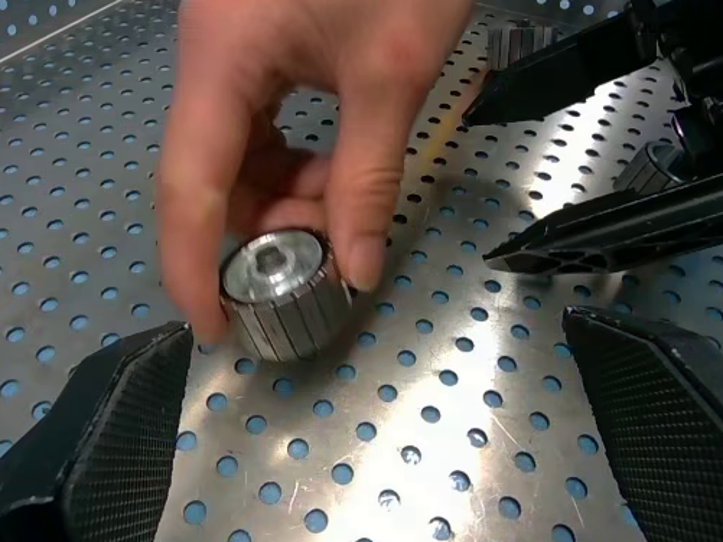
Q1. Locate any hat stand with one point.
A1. I don't see the hat stand anywhere in the frame.

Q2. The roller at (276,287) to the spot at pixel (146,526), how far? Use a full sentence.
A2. A string stretched from the roller at (276,287) to the spot at pixel (146,526) would measure 9.6 centimeters.

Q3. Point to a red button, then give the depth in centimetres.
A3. I can't answer that: there isn't a red button in the photo.

